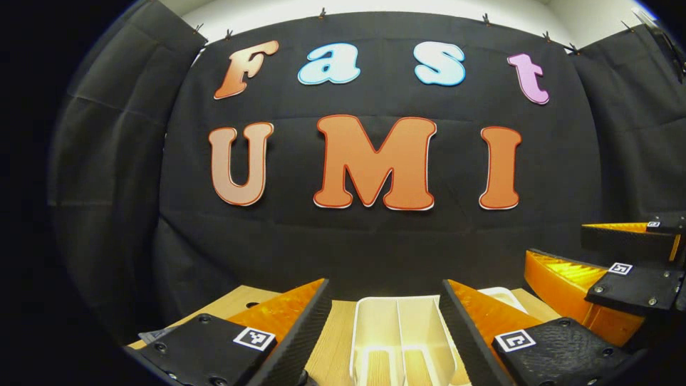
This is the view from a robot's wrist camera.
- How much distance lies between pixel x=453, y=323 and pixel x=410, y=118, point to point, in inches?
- 21.1 inches
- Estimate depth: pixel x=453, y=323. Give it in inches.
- 3.6 inches
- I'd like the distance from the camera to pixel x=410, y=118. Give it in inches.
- 20.7 inches
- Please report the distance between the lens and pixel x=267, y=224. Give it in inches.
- 25.9 inches
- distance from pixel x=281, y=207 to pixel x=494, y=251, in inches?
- 24.8 inches
